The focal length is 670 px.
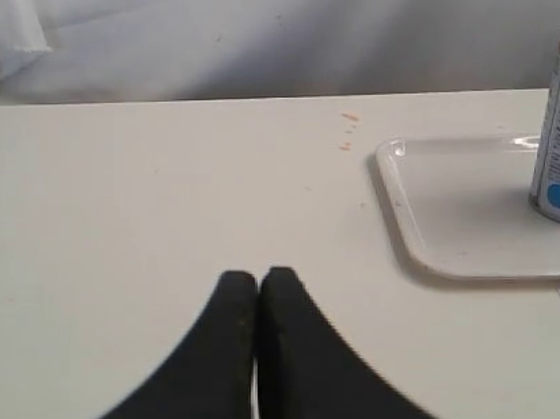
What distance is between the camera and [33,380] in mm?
372

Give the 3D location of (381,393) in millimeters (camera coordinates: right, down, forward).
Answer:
(12, 22, 81)

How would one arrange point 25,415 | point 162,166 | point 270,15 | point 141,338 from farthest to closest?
point 270,15 → point 162,166 → point 141,338 → point 25,415

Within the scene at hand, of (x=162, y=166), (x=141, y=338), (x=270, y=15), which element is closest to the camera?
(x=141, y=338)

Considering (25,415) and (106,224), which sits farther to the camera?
(106,224)

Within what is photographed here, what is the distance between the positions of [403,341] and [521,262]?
0.373 ft

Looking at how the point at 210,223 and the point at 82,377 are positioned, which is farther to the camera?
the point at 210,223

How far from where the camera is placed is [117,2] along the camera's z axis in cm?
77.0

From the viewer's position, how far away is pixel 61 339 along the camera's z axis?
39.8 centimetres

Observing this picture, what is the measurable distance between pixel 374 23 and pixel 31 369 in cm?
58.3

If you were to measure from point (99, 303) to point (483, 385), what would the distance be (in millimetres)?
231

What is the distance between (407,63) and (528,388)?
1.782 feet

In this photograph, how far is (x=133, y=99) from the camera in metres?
0.832

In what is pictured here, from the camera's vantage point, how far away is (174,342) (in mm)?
395

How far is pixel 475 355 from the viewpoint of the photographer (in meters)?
0.384

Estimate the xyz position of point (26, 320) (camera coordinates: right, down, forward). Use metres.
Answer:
(-0.156, 0.068, 0.412)

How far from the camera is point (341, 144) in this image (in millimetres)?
602

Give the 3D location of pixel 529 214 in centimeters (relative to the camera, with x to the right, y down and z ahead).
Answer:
(18.2, 0.3, 49.9)

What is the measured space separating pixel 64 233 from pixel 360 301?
0.222 m

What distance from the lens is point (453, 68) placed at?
2.763 ft

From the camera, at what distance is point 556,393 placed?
1.187 feet

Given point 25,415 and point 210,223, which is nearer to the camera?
point 25,415

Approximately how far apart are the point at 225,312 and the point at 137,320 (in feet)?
1.039
